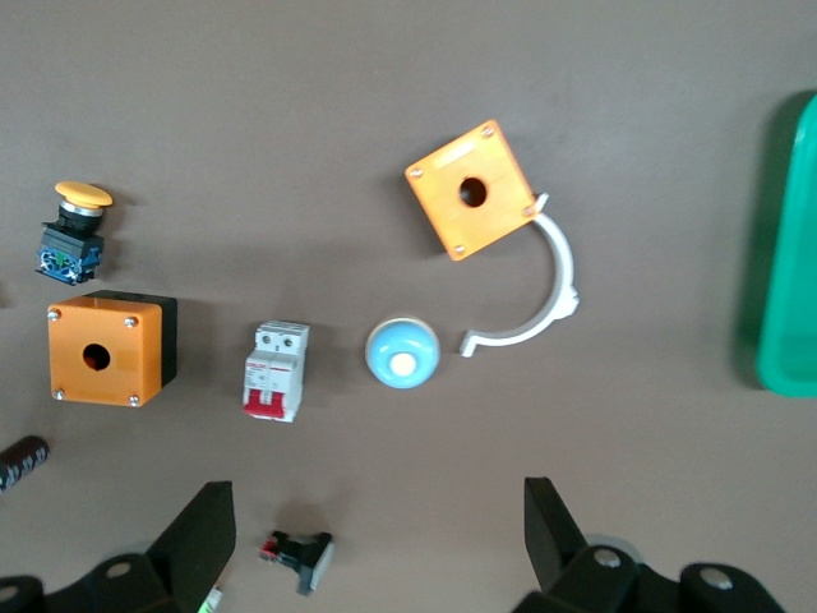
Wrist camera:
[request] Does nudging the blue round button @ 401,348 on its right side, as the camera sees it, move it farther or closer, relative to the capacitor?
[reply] closer
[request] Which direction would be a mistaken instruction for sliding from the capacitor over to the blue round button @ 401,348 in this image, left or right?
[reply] left
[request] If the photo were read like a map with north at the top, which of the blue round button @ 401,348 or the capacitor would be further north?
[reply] the blue round button
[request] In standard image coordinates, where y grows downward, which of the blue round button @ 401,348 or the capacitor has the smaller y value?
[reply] the blue round button
